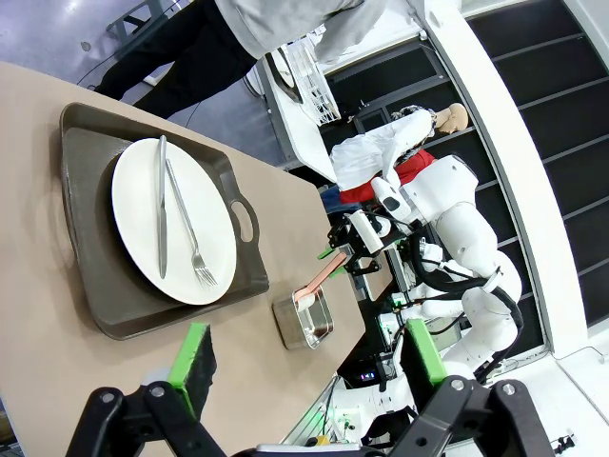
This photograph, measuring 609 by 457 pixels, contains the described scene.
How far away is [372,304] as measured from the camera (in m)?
2.080

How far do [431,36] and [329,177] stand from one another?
369.0 centimetres

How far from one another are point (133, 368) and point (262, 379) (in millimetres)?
267

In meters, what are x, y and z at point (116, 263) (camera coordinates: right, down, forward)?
(-0.221, 0.035, 0.367)

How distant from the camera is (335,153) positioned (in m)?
2.057

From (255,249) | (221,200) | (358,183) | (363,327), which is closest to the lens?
(221,200)

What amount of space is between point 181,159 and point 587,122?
193.12 inches

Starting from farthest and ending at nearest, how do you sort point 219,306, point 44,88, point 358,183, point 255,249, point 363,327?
1. point 358,183
2. point 363,327
3. point 255,249
4. point 219,306
5. point 44,88

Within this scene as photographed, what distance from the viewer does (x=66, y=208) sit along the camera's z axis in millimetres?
317

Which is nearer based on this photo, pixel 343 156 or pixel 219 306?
pixel 219 306

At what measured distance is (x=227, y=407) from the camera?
44.8cm

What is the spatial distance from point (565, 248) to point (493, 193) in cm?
120.3

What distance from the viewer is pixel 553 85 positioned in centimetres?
337.5

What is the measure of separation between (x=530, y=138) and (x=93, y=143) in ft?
14.945

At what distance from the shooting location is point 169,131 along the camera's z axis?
0.550m

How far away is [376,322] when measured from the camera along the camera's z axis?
2.036 metres

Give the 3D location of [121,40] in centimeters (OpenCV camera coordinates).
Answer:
(-102.8, -109.2, 155.0)

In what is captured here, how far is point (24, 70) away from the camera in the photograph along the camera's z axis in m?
0.289

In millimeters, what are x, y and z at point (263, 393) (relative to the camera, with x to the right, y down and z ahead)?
(-68, 268, 537)

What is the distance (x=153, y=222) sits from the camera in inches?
17.10

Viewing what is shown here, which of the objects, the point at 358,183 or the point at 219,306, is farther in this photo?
the point at 358,183

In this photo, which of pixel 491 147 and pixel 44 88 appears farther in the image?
pixel 491 147

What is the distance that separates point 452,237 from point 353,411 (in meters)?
0.731
